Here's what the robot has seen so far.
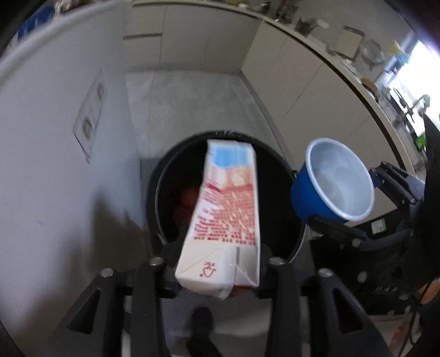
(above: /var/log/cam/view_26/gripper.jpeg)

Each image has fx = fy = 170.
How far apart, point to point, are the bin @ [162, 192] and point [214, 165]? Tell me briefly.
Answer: Around 0.133 m.
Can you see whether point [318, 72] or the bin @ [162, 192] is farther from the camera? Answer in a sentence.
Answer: The more distant is point [318, 72].
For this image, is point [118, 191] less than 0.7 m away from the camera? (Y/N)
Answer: Y
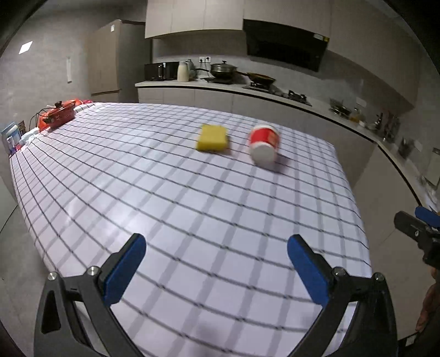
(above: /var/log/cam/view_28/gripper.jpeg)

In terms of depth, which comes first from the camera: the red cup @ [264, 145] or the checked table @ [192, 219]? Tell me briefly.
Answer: the checked table
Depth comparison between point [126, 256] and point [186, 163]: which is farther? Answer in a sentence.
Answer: Point [186, 163] lies farther out.
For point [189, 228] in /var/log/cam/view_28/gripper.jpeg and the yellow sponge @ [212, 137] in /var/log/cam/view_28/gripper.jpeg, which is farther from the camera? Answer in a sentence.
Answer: The yellow sponge @ [212, 137] in /var/log/cam/view_28/gripper.jpeg is further away.
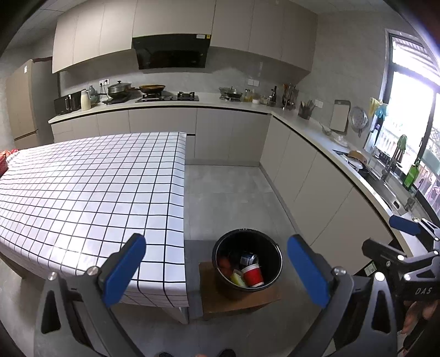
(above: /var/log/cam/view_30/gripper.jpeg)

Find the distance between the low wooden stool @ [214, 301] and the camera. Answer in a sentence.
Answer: The low wooden stool @ [214, 301] sits about 0.575 m away.
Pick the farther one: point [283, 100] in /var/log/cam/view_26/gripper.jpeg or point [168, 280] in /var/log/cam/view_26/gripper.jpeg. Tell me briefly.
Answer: Looks like point [283, 100] in /var/log/cam/view_26/gripper.jpeg.
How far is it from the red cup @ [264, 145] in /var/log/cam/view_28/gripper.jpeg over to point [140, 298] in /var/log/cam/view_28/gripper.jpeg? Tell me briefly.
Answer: Estimated: 0.313 m.
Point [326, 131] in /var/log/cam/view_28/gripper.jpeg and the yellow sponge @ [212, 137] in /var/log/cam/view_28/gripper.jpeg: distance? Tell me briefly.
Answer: Straight line: 1.533 m.
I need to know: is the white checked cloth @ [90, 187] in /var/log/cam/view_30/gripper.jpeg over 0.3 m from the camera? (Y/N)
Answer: Y
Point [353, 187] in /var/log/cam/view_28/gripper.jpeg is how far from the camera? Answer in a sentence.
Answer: Point [353, 187] in /var/log/cam/view_28/gripper.jpeg sits about 1.497 m away.
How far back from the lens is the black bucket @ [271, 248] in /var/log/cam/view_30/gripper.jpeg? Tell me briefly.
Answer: 0.563 m.
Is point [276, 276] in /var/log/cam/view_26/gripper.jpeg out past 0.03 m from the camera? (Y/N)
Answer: Y
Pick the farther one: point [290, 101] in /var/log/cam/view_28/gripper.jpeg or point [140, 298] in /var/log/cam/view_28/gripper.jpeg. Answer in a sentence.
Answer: Point [290, 101] in /var/log/cam/view_28/gripper.jpeg is the more distant one.
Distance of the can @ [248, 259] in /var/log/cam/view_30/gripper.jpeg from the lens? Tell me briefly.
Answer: 0.565 m.
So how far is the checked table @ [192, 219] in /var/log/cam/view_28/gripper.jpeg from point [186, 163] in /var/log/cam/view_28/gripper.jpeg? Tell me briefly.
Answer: Roughly 0.134 m.
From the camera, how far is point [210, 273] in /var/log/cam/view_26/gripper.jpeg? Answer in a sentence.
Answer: The depth is 0.066 m.
